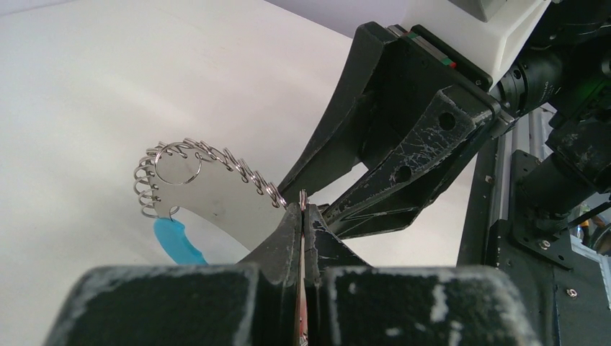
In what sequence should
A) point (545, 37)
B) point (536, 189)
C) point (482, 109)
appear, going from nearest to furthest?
point (482, 109)
point (545, 37)
point (536, 189)

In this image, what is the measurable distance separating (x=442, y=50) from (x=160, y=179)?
0.16 meters

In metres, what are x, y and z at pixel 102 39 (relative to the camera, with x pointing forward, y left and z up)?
(0.461, 0.308, 0.204)

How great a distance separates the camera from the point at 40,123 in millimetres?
332

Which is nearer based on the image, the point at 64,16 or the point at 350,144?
the point at 350,144

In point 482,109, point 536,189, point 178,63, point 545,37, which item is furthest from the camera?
point 178,63

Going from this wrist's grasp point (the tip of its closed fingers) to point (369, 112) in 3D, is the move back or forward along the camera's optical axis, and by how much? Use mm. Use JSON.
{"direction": "forward", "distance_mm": 27}

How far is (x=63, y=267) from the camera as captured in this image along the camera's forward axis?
0.795 feet

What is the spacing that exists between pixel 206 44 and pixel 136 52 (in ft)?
0.36

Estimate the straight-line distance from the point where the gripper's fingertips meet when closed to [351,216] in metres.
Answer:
0.03

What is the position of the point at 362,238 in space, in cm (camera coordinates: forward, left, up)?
(32.1, -5.7, -6.5)

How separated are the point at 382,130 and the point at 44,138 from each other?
0.35 meters

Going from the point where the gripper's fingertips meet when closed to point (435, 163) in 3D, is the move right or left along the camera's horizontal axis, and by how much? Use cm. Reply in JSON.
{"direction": "right", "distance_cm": 5.9}

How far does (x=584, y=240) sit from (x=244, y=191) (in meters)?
0.45

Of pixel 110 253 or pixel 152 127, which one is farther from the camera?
pixel 152 127

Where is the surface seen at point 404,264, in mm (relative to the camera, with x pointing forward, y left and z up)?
(312, -97, -90)

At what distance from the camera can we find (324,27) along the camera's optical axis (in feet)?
2.21

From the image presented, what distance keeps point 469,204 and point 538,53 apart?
253 millimetres

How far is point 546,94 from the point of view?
0.625ft

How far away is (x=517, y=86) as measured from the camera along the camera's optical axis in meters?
0.17

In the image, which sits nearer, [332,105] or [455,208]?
[332,105]

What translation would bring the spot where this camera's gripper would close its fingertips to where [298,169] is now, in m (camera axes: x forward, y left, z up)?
(0.031, 0.003, 0.021)

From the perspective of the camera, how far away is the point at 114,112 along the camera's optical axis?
366 mm

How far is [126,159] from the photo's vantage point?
0.33m

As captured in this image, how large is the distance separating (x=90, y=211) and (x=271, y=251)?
26.5 cm

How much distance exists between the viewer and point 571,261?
35.0cm

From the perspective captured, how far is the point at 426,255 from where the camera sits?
1.065ft
